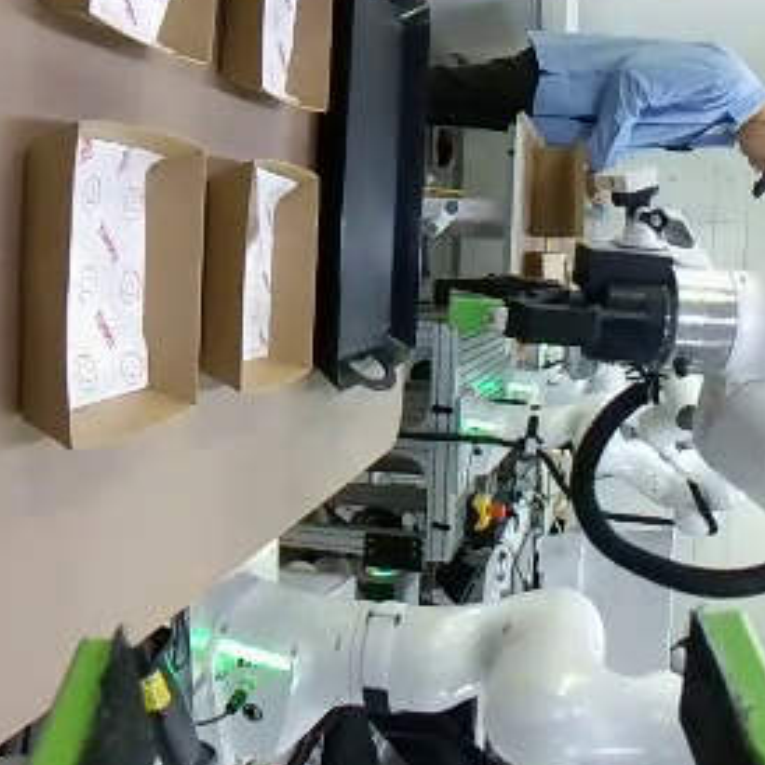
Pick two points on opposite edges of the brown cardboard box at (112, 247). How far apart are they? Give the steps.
Physical size ≈ 15.7 cm
Endpoints: (106, 438), (117, 125)
Apparent size = √((117 − 106)² + (438 − 125)²) = 313 px
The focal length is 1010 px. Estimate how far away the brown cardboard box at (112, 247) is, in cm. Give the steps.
Distance = focal length × physical size / apparent size = 1010 × 15.7 / 313 = 50.7 cm
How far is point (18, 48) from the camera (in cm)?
41.4
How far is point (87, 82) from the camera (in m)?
0.478
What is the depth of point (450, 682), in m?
0.982
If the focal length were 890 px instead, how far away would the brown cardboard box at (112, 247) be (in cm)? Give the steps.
Distance = focal length × physical size / apparent size = 890 × 15.7 / 313 = 44.6 cm
